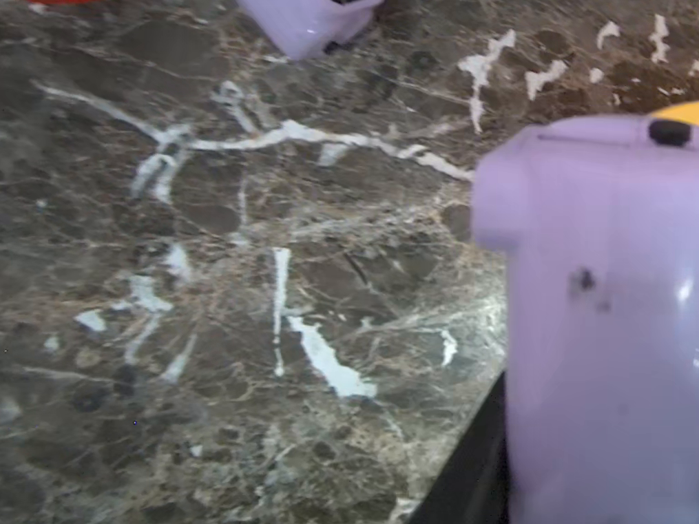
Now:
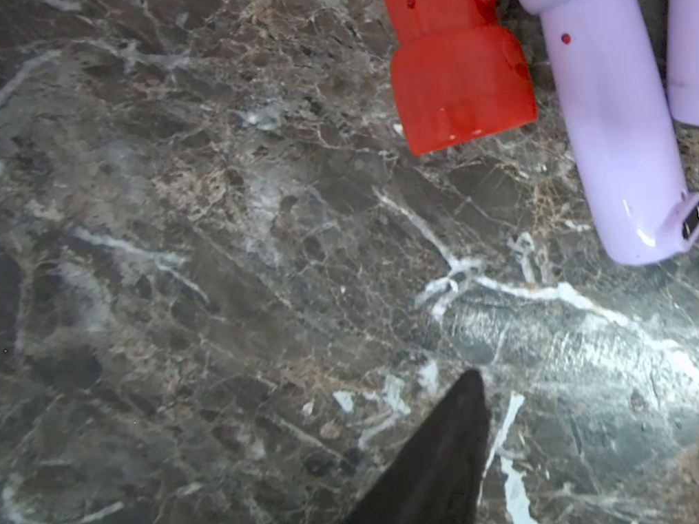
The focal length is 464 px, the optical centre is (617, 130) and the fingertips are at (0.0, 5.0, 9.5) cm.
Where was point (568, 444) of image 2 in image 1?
[352, 280]
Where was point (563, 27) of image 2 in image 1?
out of view
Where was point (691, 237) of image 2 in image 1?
[351, 6]
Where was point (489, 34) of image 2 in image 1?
out of view
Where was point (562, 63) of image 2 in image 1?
out of view
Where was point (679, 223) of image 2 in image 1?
out of view
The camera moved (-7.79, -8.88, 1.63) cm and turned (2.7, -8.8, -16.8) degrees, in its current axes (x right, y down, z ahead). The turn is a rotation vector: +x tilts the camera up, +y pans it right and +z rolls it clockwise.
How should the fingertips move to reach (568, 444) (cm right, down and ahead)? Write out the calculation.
Same point in image 1: (352, 280)
Lens distortion: small
With the camera's turn undone = (352, 280) rotated by (-2.7, 8.8, 16.8) degrees = (404, 223)
Parallax in y = 223 - 444 = -221 px
Pixels from centre = 223 - 130 = 93 px
Depth = (focal length * move down - pixels from centre * move ahead) / parallax = (464 * (-8.88) - 93 * 1.63) / (-221) = (-4120.32 - 151.59) / (-221) = -4271.91 / (-221) = 19.3 cm
Right of the camera ~ -2.0 cm
Down from the camera ~ 12.3 cm
From the fingertips = (right, down, depth) - fingertips = (-2.0, 12.3, 19.3) - (0.0, 5.0, 9.5) = (-2.0, 7.3, 9.8) cm
Is that point where the fingertips would close? no
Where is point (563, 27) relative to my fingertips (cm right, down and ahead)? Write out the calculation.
Same point in image 1: out of view, so can't triangulate
Depth ~ 14.6 cm
Right of the camera ~ -1.7 cm
Down from the camera ~ -3.0 cm
From the fingertips = (right, down, depth) - fingertips = (-1.7, -3.0, 14.6) - (0.0, 5.0, 9.5) = (-1.7, -8.0, 5.1) cm
Is that point where the fingertips would close? no
